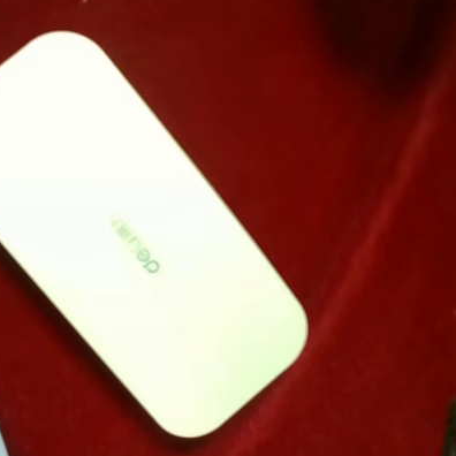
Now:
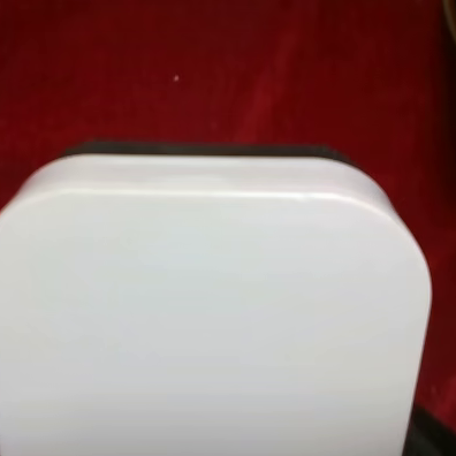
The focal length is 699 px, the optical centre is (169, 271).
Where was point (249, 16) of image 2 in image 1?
out of view
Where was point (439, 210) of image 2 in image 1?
[340, 61]
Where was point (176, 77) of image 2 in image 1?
out of view
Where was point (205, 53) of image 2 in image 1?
out of view
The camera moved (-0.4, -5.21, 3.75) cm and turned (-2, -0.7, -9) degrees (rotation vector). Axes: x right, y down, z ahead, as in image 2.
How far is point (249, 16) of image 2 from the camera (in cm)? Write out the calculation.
In image 1: out of view, so can't triangulate
Estimated depth ≈ 18.2 cm
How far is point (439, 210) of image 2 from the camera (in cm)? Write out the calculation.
In image 1: (340, 61)
Lens distortion: small
Without the rotation = (340, 61) rotated by (2, 0.7, 9) degrees = (384, 64)
Disparity in y = 64 − 210 = -146 px
Pixels from centre = 64 − 271 = -207 px
Depth = (focal length × move down − pixels from centre × move ahead) / disparity = (699 × (-5.21) − (-207) × 3.75) / (-146) = (-3641.79 − (-776.25)) / (-146) = -2865.54 / (-146) = 19.6 cm
